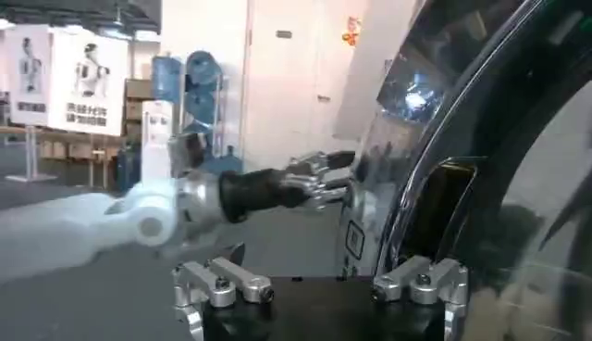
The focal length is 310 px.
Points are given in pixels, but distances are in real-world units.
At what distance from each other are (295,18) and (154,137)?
6.128ft

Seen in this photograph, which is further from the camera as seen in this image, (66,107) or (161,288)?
(66,107)

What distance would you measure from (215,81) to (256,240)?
66.58 inches

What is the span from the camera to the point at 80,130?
2.792 metres

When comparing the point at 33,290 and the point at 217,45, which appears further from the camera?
the point at 217,45

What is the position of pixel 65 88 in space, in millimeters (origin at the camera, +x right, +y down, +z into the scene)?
(-2093, -784, 2703)

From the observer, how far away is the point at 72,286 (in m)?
1.262

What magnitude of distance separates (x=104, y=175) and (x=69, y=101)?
74.7 cm

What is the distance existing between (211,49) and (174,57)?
0.394 meters

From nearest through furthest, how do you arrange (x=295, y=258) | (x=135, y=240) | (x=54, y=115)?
1. (x=135, y=240)
2. (x=295, y=258)
3. (x=54, y=115)

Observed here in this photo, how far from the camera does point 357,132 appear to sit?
1484 millimetres

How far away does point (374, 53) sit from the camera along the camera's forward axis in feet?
4.393

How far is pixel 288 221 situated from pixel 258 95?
4.844ft

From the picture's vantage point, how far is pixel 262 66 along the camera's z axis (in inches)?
127.13

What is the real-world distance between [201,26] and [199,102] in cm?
92.5

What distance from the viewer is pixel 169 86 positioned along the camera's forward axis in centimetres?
289.0

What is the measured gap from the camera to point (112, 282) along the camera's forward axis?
133.5 cm

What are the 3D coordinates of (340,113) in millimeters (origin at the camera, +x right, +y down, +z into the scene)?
(191, -291, 1421)

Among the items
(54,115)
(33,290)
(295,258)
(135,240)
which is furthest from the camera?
(54,115)

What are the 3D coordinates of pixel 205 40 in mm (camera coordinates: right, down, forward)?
(-981, -1420, 3183)

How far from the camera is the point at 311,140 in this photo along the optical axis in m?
3.300

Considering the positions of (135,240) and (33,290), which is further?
(33,290)

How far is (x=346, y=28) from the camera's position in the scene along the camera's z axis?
125.44 inches
